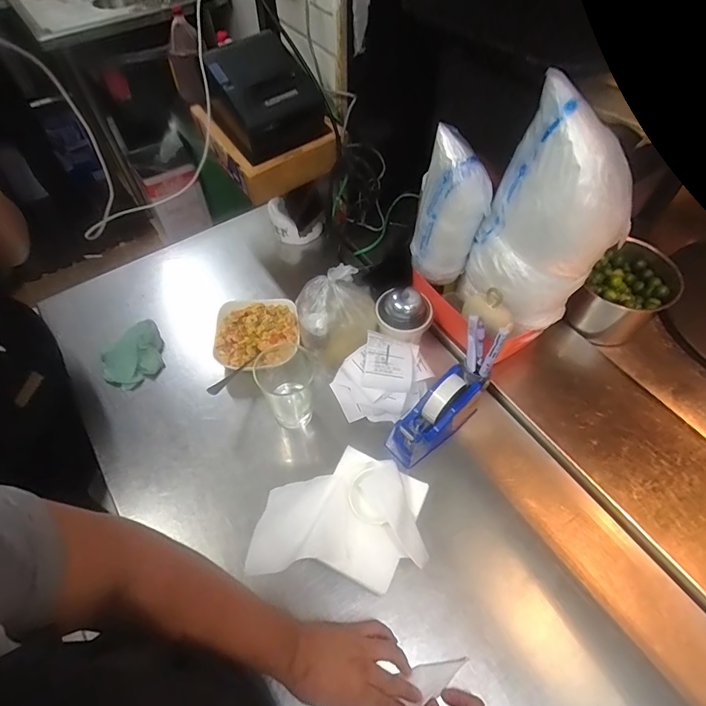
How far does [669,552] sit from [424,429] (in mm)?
371

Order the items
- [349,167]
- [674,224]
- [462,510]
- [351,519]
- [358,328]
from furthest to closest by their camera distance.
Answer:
1. [674,224]
2. [349,167]
3. [358,328]
4. [462,510]
5. [351,519]

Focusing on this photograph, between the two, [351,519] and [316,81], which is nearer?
[351,519]

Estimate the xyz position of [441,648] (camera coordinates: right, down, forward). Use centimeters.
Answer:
(11.1, 37.3, 55.8)

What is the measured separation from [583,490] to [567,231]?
1.273 ft

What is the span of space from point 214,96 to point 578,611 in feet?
3.229

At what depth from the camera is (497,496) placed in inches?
26.68

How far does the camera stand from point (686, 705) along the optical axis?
1.754 feet

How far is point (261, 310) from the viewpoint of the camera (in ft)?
2.652

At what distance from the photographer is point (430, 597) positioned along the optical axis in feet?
1.948

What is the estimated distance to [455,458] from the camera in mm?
707

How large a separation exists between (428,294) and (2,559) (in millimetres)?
672

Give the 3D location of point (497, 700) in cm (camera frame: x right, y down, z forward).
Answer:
(17.2, 41.5, 52.7)

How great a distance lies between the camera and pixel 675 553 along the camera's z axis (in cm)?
61.0

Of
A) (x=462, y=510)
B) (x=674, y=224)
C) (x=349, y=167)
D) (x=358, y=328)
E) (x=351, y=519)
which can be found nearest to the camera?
(x=351, y=519)

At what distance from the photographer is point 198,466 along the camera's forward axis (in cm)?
69.5

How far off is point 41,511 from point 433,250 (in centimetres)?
59.0

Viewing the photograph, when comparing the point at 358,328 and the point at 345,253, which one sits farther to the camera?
the point at 345,253

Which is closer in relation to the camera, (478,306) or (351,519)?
(351,519)

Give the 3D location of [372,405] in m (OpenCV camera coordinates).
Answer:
(0.032, 0.086, 0.724)

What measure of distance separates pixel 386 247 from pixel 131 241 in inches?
66.09

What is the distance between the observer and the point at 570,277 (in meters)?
0.614

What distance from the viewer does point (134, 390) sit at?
2.530ft
